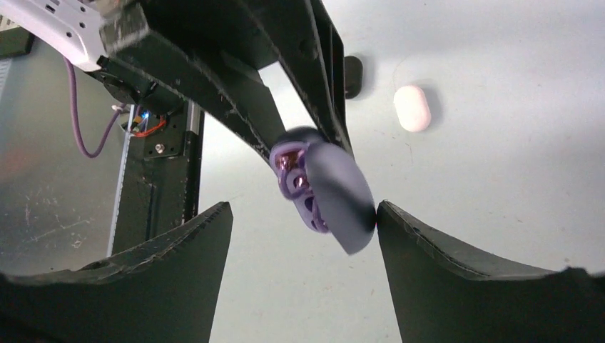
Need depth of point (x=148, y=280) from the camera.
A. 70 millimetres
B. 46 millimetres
A
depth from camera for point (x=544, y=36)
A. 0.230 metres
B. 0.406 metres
B
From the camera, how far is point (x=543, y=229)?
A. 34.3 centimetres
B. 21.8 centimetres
A
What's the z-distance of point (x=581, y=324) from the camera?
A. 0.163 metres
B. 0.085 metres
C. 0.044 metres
C
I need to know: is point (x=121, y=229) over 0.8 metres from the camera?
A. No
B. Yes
A
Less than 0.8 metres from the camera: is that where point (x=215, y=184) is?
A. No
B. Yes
B
